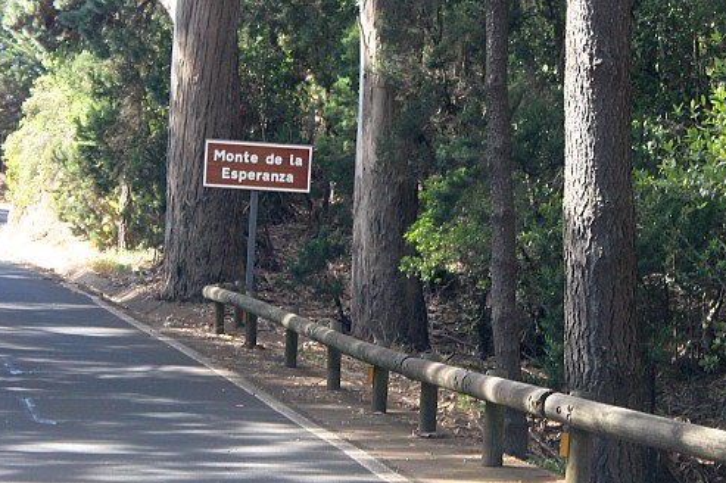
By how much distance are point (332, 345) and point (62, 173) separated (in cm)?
2658

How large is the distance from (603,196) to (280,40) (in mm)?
17586

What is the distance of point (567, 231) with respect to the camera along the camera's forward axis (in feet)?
40.4

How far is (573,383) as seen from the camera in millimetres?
12391

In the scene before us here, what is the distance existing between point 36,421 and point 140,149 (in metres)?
19.7

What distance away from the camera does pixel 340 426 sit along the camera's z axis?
498 inches

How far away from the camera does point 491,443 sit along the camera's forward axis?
10833mm

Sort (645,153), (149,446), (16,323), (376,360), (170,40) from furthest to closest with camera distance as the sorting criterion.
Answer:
(170,40) > (16,323) > (645,153) > (376,360) > (149,446)

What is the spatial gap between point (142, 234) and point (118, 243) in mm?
2280

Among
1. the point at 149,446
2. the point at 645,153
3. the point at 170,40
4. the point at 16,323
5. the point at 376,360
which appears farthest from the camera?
the point at 170,40

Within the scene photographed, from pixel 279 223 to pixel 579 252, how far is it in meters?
21.2

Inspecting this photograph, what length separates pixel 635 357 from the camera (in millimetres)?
12330

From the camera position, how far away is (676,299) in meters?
16.3

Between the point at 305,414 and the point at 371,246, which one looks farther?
the point at 371,246

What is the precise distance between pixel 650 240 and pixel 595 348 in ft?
10.3

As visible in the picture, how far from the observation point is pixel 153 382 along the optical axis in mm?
14842

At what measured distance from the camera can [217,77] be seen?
24028 mm

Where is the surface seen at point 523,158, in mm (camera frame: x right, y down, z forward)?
(2153, -1117, 17426)

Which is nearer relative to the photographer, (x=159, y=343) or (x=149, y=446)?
(x=149, y=446)

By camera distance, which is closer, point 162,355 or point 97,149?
point 162,355

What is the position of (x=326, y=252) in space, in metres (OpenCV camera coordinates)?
(-0.71, 0.21, 25.19)

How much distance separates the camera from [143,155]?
102 ft

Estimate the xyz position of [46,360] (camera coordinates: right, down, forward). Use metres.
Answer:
(-3.97, 1.49, 16.29)
